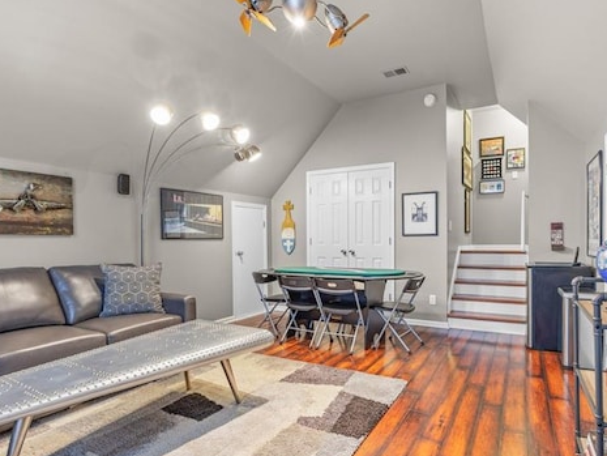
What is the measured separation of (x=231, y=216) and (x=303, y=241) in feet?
4.09

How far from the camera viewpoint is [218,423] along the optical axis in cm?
241

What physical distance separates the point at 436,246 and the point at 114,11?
428 cm

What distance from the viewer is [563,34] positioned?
2.47m

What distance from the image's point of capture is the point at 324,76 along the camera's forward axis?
476 centimetres

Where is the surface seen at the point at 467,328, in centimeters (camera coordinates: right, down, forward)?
(218, 133, 469)

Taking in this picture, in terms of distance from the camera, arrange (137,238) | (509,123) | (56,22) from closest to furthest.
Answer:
1. (56,22)
2. (137,238)
3. (509,123)

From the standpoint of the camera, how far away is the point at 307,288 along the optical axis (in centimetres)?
395

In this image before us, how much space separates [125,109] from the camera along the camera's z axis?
372cm

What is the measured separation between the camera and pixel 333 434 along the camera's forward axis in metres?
2.23

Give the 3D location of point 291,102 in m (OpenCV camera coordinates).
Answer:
(-0.14, -1.68, 5.00)

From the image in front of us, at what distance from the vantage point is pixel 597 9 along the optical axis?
200 centimetres

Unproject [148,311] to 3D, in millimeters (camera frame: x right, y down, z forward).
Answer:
(-1442, 787, 3525)

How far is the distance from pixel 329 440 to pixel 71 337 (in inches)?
78.6

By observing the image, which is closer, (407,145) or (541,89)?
(541,89)

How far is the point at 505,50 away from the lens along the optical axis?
335 cm

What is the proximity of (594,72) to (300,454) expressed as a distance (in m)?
3.30

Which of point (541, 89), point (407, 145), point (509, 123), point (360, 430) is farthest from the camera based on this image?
point (509, 123)

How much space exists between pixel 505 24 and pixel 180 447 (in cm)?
383

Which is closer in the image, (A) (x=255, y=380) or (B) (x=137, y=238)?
(A) (x=255, y=380)

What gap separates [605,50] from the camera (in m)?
2.29

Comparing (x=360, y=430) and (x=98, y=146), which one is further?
(x=98, y=146)

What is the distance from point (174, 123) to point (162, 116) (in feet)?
2.35
